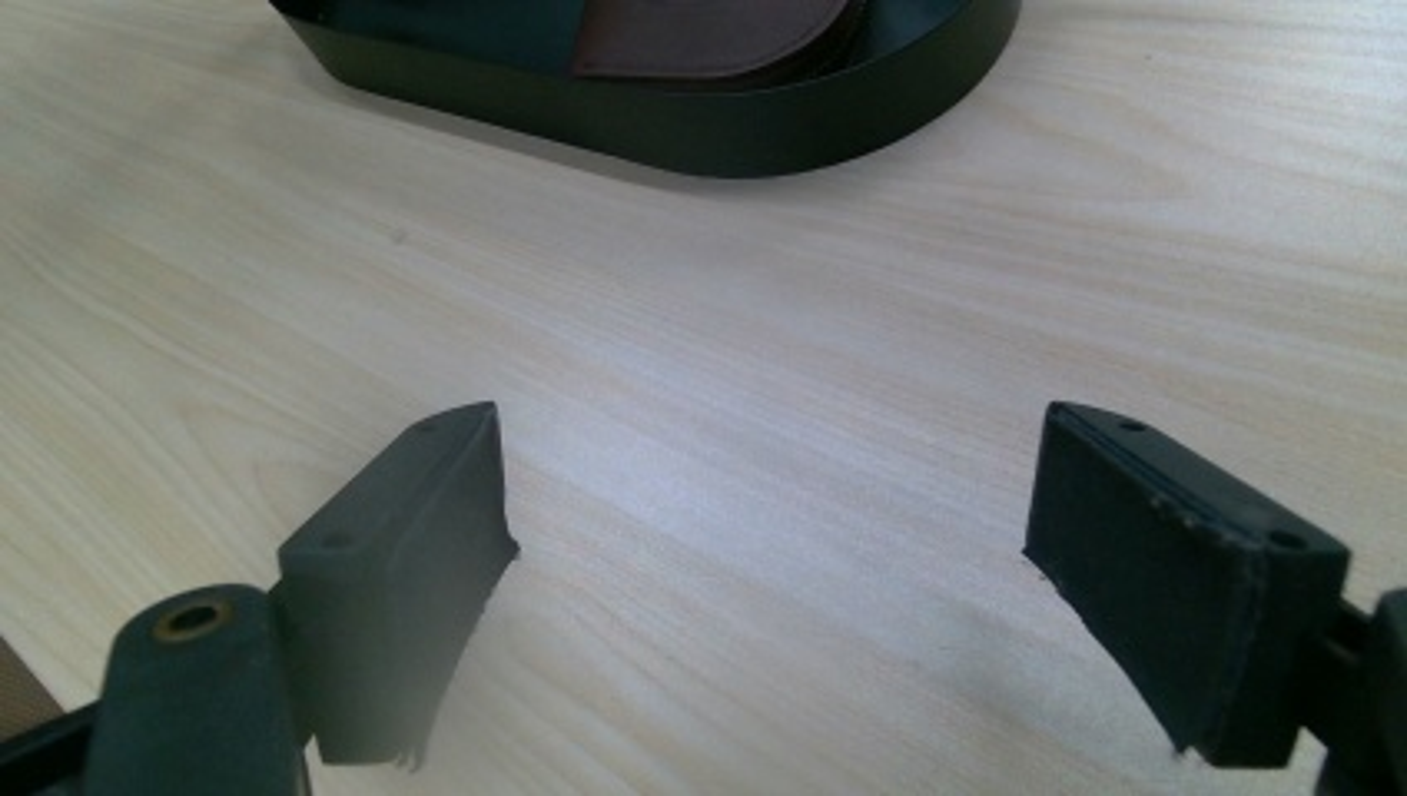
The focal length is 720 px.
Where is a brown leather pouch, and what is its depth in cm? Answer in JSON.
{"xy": [685, 41], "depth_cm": 19.9}
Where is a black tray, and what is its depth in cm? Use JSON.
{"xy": [735, 140], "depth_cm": 19.6}
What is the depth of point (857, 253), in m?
0.187
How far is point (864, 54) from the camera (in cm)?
21.7
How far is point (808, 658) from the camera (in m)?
0.144
